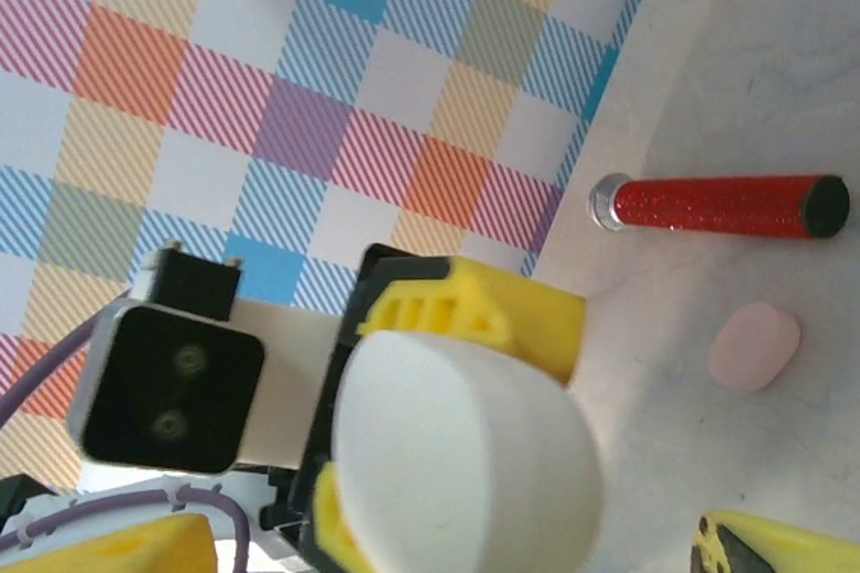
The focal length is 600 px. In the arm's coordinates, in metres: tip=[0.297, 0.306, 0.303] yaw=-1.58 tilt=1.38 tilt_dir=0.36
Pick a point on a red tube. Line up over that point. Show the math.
Red tube: pixel (806, 205)
Going straight down, the gripper lands at: (452, 543)
Error right in the picture ~ -0.017 m (as if seen from straight overhead; perspective puts the point's pixel right of the landing spot)
Error up in the picture ~ 0.239 m
Picture right, in the arm's axes = (cos(yaw), sin(yaw)) = (cos(-1.58), sin(-1.58)) = (-0.009, -1.000)
Picture up, in the arm's axes = (-sin(yaw), cos(yaw)) = (1.000, -0.009)
Move = error right * picture right + error up * picture up = -0.017 * (-0.009, -1.000) + 0.239 * (1.000, -0.009) = (0.239, 0.015) m
Target = tip + move = (0.297, 0.306) + (0.239, 0.015) = (0.536, 0.321) m
Distance to move = sqrt(0.239**2 + 0.015**2) = 0.239 m
Lined up before the move (within 0.02 m)? 0.239 >= 0.02, so no
